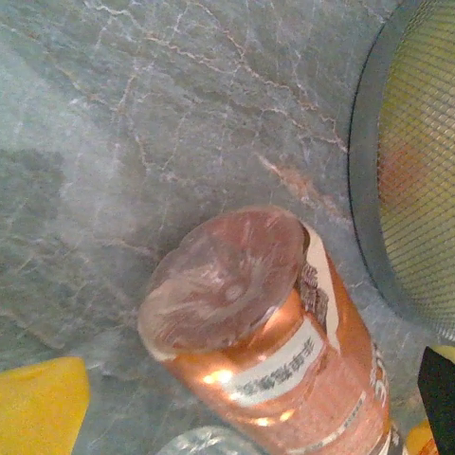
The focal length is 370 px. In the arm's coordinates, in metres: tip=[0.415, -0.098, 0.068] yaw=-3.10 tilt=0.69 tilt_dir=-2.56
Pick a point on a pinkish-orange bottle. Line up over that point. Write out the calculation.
Pinkish-orange bottle: at (263, 332)
Spot straight below the gripper: (252, 366)
Offset right in the picture: about -0.001 m
Offset up in the picture: about 0.011 m
Picture right, in the arm's axes = (cos(yaw), sin(yaw)) = (cos(-3.10), sin(-3.10)) = (-0.999, -0.042)
Picture up, in the arm's axes = (-sin(yaw), cos(yaw)) = (0.042, -0.999)
Move = offset right * picture right + offset up * picture up = -0.001 * (-0.999, -0.042) + 0.011 * (0.042, -0.999) = (0.001, -0.011) m
Target = tip + move = (0.415, -0.098) + (0.001, -0.011) = (0.416, -0.109) m
Length of the move = sqrt(0.001^2 + (-0.011)^2) = 0.011 m
Lined up before moving (within 0.02 m)? 0.011 < 0.02, so yes
